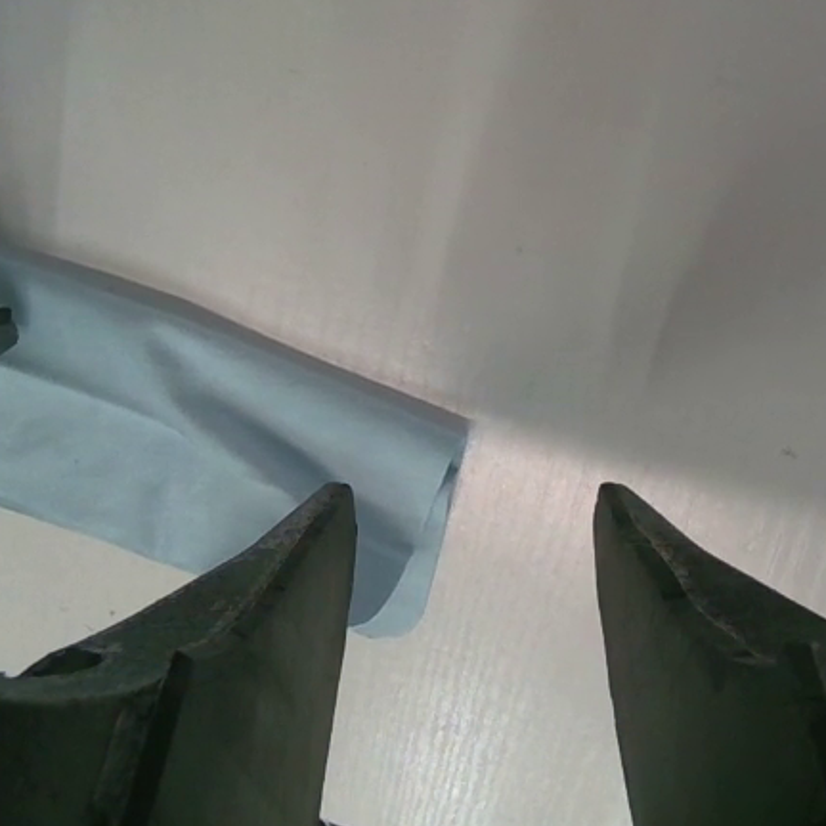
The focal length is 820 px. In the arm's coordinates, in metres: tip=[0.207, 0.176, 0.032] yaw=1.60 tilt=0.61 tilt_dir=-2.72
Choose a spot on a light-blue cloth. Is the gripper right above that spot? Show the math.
Light-blue cloth: pixel (152, 431)
Going straight down, the gripper lands at: (508, 442)
Gap right in the picture ≈ -0.087 m
Gap up in the picture ≈ -0.005 m
Picture right, in the arm's axes = (cos(yaw), sin(yaw)) = (cos(1.60), sin(1.60)) = (-0.029, 1.000)
Picture up, in the arm's axes = (-sin(yaw), cos(yaw)) = (-1.000, -0.029)
Move = gap right · picture right + gap up · picture up = -0.087 · (-0.029, 1.000) + (-0.005) · (-1.000, -0.029) = (0.008, -0.087) m
Goal = tip + move = (0.207, 0.176) + (0.008, -0.087) = (0.215, 0.089) m
Length of the move = √(0.008² + (-0.087)²) = 0.087 m
Lined up (within 0.02 m)? 0.087 ≥ 0.02, so no
